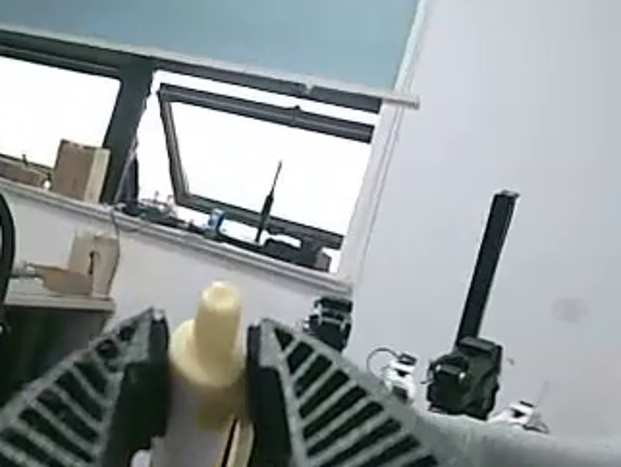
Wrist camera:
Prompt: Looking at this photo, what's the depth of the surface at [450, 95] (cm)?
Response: Somewhere near 206.0 centimetres.

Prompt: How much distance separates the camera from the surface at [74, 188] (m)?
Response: It's about 2.389 metres away.

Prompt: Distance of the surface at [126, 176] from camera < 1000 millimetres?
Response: No.

